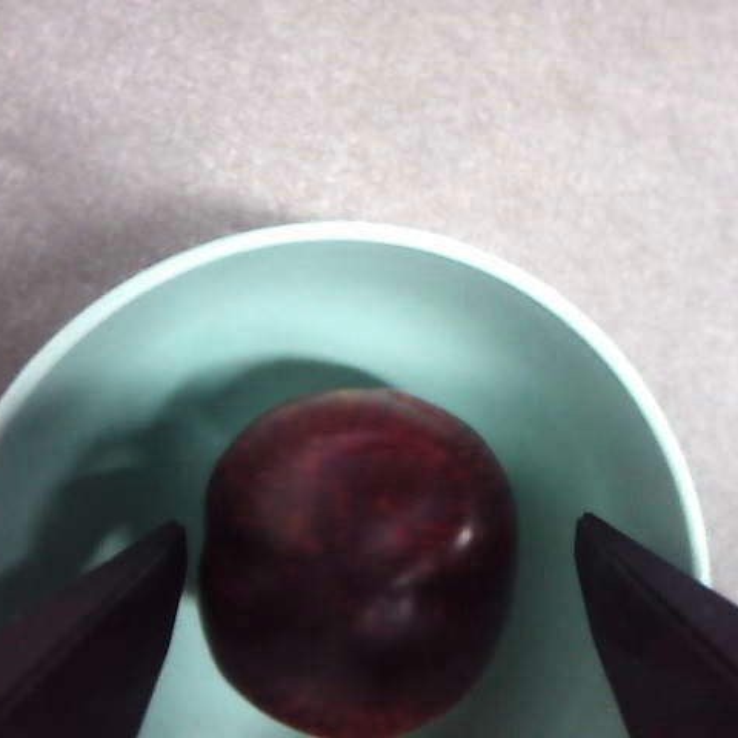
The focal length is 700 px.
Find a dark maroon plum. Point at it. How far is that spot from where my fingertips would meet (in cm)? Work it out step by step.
Where the fingertips would meet: pixel (389, 537), depth ≈ 12.3 cm
Dark maroon plum: pixel (360, 560), depth ≈ 10.5 cm
Ahead = object depth − fingertip depth = 10.5 − 12.3 = -1.8 cm
Right of the fingertips ≈ -0.4 cm
Down from the fingertips ≈ -0.1 cm
Straight-line distance = √(ahead² + right² + down²) = √((-1.8)² + (-0.4)² + (-0.1)²) = 1.8 cm
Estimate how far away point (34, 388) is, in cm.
10.7
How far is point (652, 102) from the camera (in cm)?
18.6
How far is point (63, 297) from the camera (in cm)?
16.2
